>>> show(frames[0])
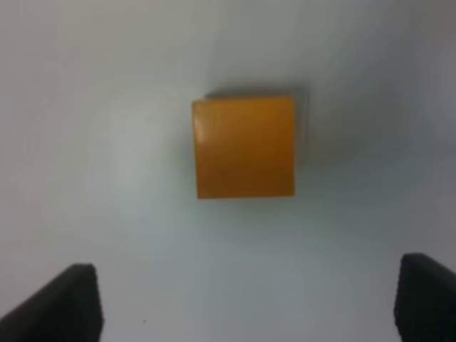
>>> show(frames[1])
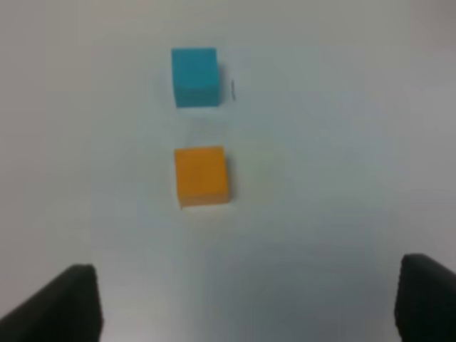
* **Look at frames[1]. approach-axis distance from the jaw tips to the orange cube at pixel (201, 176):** 8 inches
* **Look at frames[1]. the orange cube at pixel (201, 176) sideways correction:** left 1 inch
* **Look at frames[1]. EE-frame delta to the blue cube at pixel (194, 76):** left 1 inch, up 0 inches, forward 11 inches
